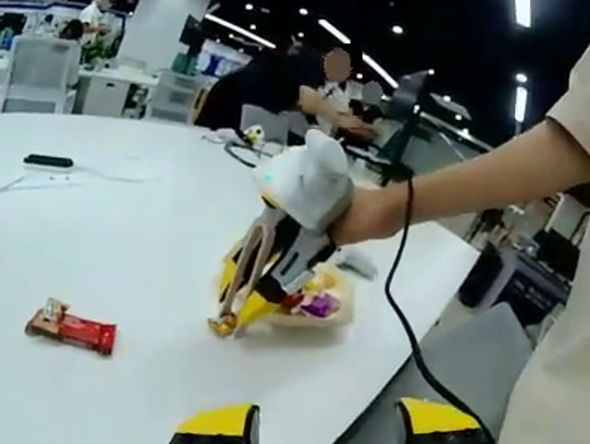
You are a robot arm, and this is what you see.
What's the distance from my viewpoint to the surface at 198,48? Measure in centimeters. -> Looks like 343.2cm.
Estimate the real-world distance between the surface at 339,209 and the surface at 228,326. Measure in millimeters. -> 174mm
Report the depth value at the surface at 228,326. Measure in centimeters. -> It's about 33.1cm away.
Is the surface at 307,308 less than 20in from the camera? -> yes
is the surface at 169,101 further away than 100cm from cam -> yes
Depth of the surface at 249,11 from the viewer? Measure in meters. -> Maybe 4.869m.
